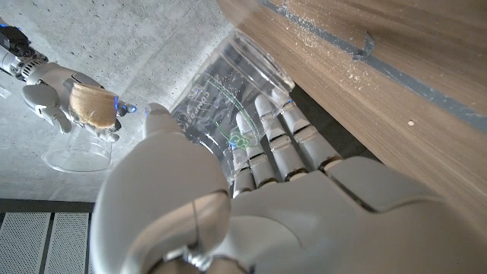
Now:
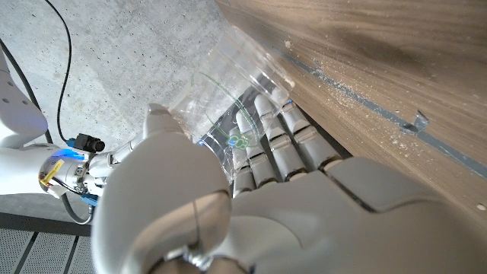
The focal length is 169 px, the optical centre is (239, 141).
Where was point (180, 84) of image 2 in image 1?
[145, 41]
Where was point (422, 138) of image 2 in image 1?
[371, 63]
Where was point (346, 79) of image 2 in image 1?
[309, 11]
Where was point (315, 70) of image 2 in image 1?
[281, 7]
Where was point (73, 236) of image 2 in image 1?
[48, 213]
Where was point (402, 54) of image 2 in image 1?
out of view
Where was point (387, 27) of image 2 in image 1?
out of view
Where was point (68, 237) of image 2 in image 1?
[43, 214]
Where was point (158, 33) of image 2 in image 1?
out of view
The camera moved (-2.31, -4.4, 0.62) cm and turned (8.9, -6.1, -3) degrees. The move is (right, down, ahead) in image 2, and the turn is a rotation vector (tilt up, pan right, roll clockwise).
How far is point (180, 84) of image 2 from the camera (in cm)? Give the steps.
Match in image 1: (145, 41)
Lens distortion: small, but non-square pixels can throw off triangulation
Depth by eye ≈ 88.4 cm
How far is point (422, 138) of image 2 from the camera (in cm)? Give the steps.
Match in image 1: (371, 63)
Lens distortion: small, but non-square pixels can throw off triangulation
Depth by eye ≈ 19.6 cm
